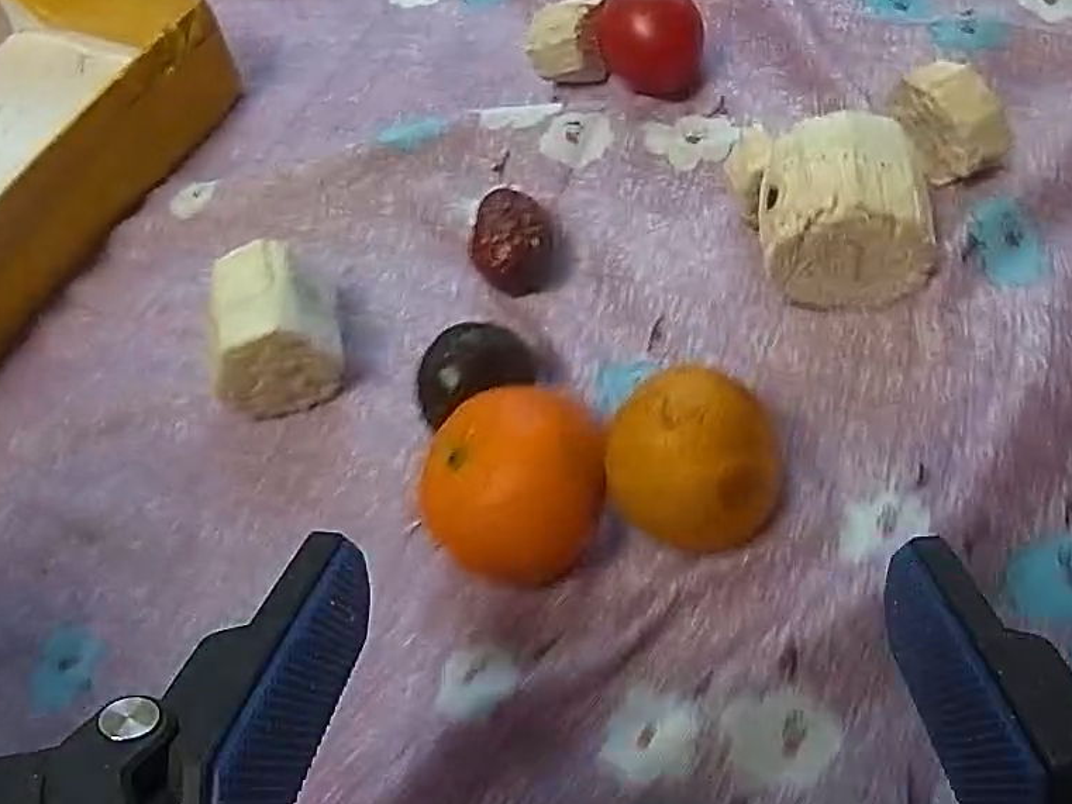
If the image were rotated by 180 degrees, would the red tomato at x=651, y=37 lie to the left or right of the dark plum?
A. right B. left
B.
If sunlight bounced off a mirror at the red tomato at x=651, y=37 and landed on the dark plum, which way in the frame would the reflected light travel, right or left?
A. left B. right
A.
